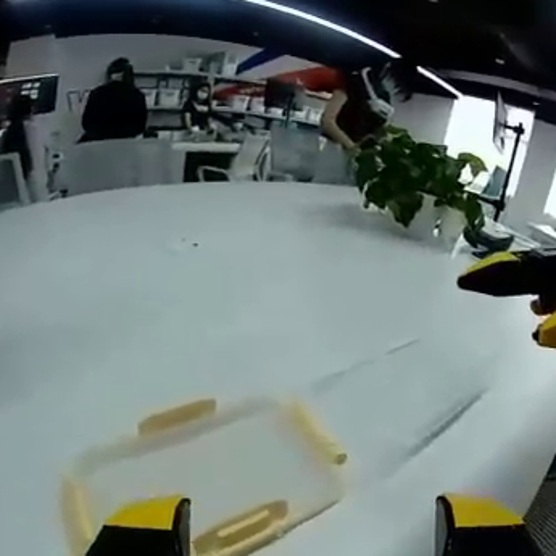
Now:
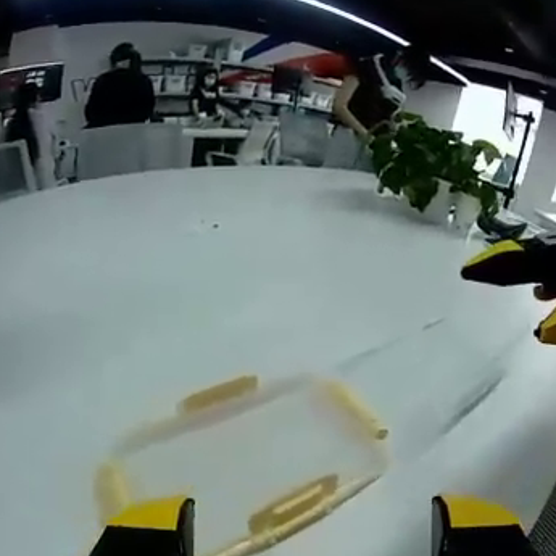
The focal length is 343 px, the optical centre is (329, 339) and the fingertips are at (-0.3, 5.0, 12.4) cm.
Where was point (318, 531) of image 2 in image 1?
[269, 553]
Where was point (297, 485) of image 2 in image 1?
[245, 509]
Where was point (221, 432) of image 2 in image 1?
[178, 454]
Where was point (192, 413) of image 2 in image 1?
[149, 435]
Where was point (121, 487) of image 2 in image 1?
[82, 505]
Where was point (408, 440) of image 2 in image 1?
[372, 464]
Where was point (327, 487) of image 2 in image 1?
[276, 512]
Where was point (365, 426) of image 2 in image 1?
[322, 451]
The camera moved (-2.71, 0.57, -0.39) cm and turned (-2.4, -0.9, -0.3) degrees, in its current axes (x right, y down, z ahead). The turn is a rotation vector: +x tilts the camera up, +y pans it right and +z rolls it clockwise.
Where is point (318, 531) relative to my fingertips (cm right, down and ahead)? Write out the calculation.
Match in image 1: (269, 553)
Lens distortion: too large to triangulate
Estimated depth ≈ 18.5 cm
Right of the camera ≈ -0.7 cm
Down from the camera ≈ 11.6 cm
Offset = (right, down, depth) - fingertips = (-0.7, 11.6, 18.5) - (-0.3, 5.0, 12.4) = (-0.4, 6.6, 6.1) cm
Would closing now pinch that exact spot? no
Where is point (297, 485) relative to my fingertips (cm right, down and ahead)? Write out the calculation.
Match in image 1: (245, 509)
Lens distortion: too large to triangulate
Estimated depth ≈ 20.8 cm
Right of the camera ≈ -2.1 cm
Down from the camera ≈ 9.5 cm
Offset = (right, down, depth) - fingertips = (-2.1, 9.5, 20.8) - (-0.3, 5.0, 12.4) = (-1.8, 4.5, 8.4) cm
Would closing now pinch that exact spot? no
